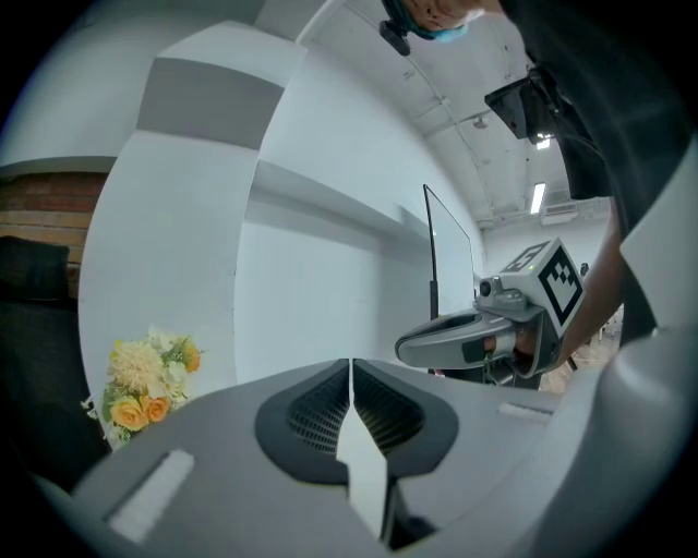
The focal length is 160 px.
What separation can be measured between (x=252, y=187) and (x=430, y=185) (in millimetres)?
1463

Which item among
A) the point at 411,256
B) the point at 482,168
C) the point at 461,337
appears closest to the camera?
the point at 461,337

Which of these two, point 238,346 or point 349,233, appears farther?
point 349,233

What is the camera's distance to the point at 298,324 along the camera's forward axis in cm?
61.0

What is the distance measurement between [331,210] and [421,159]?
1.246 m

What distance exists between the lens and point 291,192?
583mm

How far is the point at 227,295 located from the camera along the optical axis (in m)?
0.321

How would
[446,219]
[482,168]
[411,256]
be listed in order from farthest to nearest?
[482,168] > [411,256] > [446,219]

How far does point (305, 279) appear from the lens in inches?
25.37

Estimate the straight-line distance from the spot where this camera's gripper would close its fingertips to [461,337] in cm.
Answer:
8.2

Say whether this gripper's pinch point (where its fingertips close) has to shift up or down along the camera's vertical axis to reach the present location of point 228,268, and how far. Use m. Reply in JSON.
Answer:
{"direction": "up", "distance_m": 0.077}

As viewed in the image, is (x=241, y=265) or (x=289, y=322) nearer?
(x=241, y=265)

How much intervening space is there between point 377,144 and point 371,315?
101.4 cm

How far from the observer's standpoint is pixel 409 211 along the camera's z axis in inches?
37.38

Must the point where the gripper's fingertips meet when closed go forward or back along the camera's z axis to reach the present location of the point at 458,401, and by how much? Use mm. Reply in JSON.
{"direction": "back", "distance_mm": 63}

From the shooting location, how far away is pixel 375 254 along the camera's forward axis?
930 millimetres

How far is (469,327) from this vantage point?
123mm

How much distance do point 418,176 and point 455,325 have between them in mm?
1401

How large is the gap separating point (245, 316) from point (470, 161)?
10.104 feet

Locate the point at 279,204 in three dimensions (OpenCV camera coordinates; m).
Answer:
(-0.271, -0.295, 0.588)

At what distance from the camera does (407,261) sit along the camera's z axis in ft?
3.790

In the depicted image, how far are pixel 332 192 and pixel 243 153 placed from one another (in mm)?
339

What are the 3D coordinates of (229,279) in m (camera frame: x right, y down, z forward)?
(-0.270, 0.001, 0.327)

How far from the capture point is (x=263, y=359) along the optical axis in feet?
1.669

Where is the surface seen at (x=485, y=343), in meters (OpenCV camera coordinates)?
(0.111, 0.052, 0.105)

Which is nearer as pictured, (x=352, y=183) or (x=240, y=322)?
(x=240, y=322)

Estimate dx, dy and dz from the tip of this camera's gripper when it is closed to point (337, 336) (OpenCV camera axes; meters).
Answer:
(-0.058, 0.206, 0.611)
